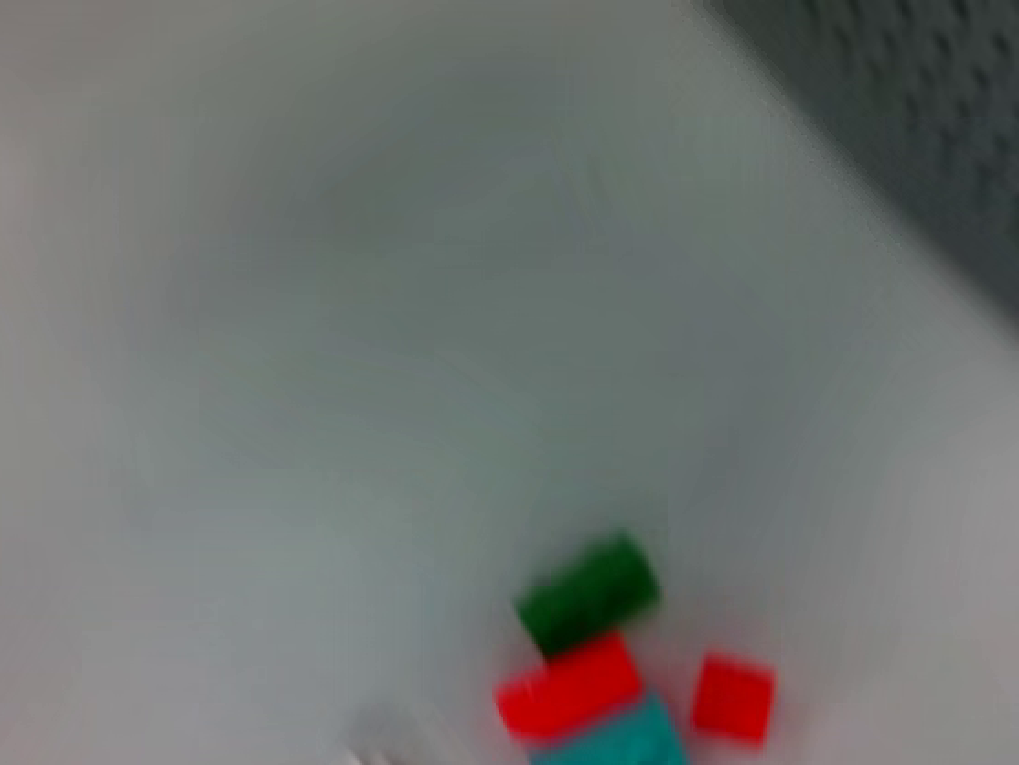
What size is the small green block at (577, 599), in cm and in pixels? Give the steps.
Physical span ≈ 3.3 cm
Opposite edges: (527, 627), (648, 562)
Span in the image = sqrt((648 - 527)^2 + (627 - 562)^2) = 137 px
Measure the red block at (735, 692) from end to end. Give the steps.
Physical span ≈ 1.8 cm
Opposite edges: (725, 736), (743, 661)
Span in the image = sqrt((743 - 725)^2 + (736 - 661)^2) = 77 px
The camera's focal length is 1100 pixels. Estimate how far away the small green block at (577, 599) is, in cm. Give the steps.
Depth = focal length * physical span / span in the image = 1100 * 3.3 / 137 = 26.5 cm
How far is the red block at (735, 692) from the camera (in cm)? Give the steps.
Depth = focal length * physical span / span in the image = 1100 * 1.8 / 77 = 25.7 cm
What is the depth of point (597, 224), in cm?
29.8
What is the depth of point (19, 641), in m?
0.286
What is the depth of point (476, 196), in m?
0.304
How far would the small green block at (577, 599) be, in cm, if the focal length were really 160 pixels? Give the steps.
Depth = focal length * physical span / span in the image = 160 * 3.3 / 137 = 3.9 cm
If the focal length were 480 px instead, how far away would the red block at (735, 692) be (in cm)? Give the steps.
Depth = focal length * physical span / span in the image = 480 * 1.8 / 77 = 11.2 cm
